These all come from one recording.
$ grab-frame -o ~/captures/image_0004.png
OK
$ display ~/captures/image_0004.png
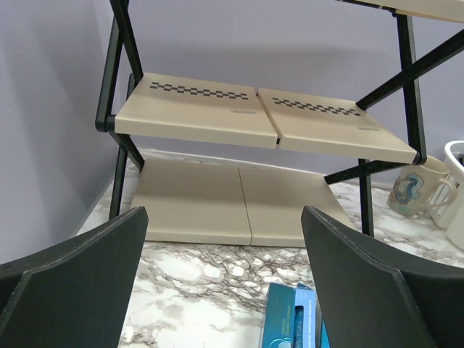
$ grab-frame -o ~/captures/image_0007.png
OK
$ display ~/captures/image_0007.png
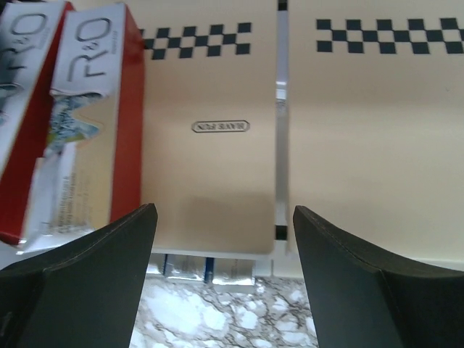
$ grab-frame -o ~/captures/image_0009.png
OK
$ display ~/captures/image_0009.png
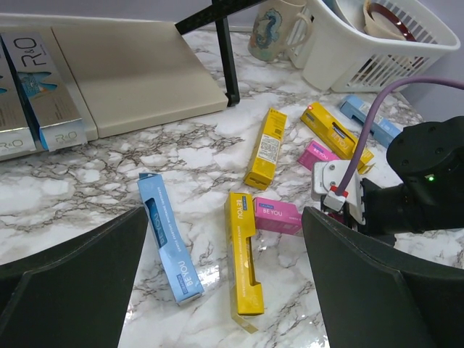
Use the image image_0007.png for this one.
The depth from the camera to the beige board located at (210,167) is 19cm.
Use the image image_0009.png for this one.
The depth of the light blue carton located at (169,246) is 33cm.
